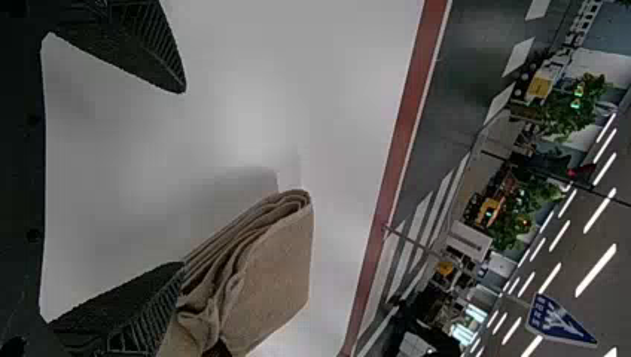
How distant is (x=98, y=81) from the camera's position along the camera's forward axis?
0.178 meters

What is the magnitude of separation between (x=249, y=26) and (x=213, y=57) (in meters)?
0.038

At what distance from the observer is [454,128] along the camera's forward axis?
14.358 feet

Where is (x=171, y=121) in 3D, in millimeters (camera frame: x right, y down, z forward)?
(-100, -39, 223)

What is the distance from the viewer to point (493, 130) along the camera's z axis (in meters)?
6.738

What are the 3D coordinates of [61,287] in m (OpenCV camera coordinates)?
(-0.167, 0.073, 0.209)

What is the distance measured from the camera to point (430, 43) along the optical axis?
2600mm

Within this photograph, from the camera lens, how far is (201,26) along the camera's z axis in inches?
8.30

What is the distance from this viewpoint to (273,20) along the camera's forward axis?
0.835 feet

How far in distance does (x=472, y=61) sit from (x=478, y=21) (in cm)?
54.2

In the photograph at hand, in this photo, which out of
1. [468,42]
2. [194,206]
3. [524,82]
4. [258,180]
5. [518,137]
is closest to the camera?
[194,206]

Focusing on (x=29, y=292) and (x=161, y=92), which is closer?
(x=29, y=292)

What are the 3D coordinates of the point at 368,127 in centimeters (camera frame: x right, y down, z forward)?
(7.6, -7.2, 46.6)

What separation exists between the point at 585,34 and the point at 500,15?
8.638 metres

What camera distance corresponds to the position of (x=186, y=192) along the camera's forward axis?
0.851 ft

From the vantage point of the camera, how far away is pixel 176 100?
0.219 meters

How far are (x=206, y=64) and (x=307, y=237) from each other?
21.1cm

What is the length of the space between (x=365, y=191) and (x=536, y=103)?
8.516 meters

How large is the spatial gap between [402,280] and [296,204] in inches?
237.31

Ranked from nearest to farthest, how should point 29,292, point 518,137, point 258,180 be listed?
point 29,292, point 258,180, point 518,137

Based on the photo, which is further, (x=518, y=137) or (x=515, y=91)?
(x=518, y=137)

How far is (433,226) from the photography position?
5.987 meters

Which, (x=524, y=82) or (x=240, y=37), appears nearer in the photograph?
(x=240, y=37)
